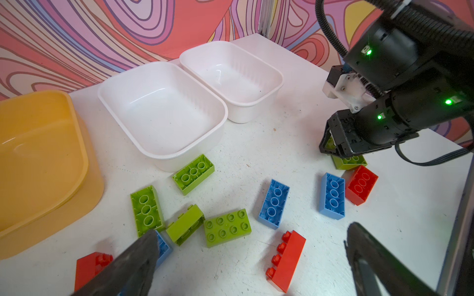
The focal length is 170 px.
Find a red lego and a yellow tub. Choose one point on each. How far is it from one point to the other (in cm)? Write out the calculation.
Red lego: at (290, 249), depth ≈ 21.4 cm
Yellow tub: at (51, 181), depth ≈ 27.3 cm
Offset across the image ≈ 38.0 cm
Depth offset = 27.3 - 21.4 = 5.9 cm
Straight-line distance = √(offset across the image² + depth offset²) = √(38.0² + 5.9²) = 38.5 cm
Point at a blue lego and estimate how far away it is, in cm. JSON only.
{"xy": [165, 249], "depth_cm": 21.9}
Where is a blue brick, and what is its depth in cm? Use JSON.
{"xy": [270, 215], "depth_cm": 25.7}
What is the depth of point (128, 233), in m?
0.24
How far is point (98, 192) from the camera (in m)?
0.25
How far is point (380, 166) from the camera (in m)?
0.34
